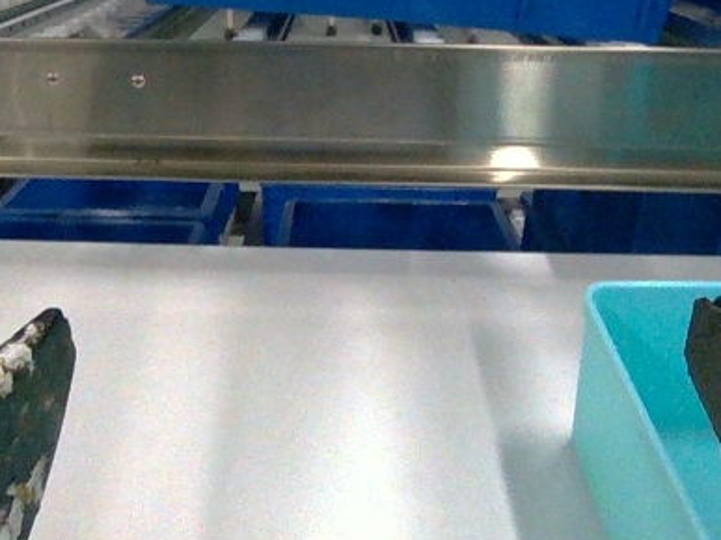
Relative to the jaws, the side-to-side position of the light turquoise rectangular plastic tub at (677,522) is 12.6 cm to the right.
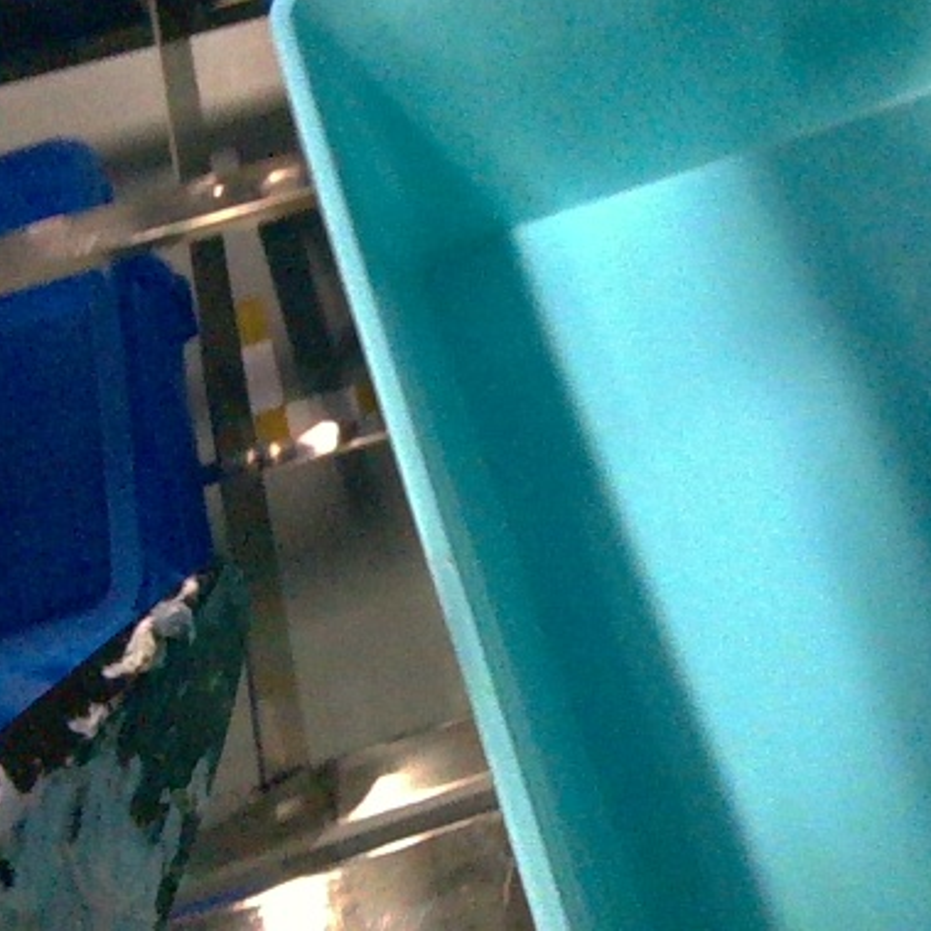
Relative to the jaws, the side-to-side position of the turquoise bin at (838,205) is 6.9 cm to the right.
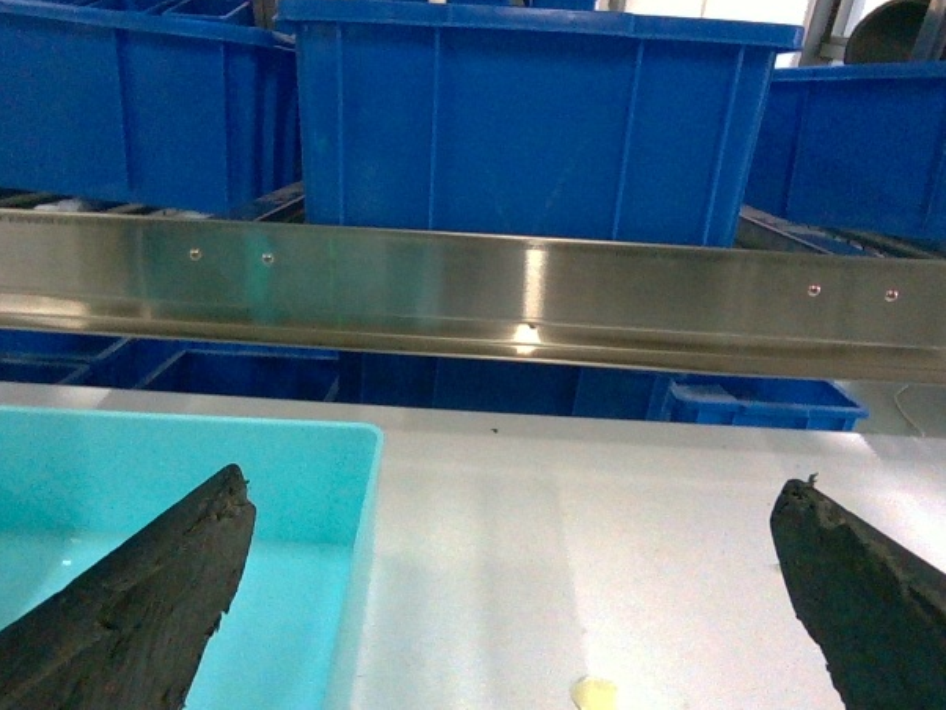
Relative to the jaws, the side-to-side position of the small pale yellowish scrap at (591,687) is 6.3 cm to the right.
